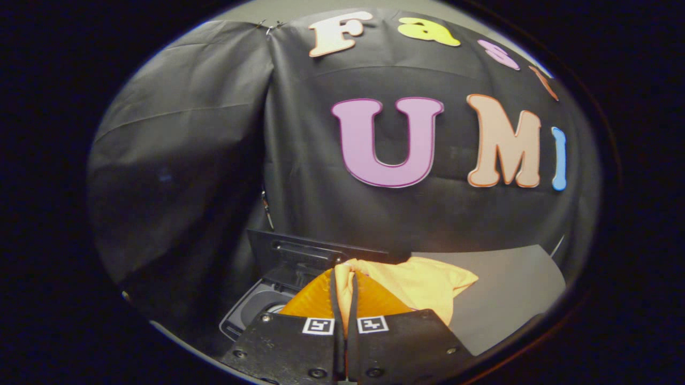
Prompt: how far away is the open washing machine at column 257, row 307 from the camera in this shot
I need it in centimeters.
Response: I'd estimate 37.3 cm.

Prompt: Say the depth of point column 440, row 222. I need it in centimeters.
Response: Depth: 47.1 cm.

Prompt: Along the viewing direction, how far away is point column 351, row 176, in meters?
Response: 0.519 m, roughly.

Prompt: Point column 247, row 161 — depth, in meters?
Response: The depth is 0.463 m.

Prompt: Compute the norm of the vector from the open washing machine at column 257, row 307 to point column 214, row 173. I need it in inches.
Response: About 17.9 in apart.

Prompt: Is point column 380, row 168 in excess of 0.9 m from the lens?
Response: No.

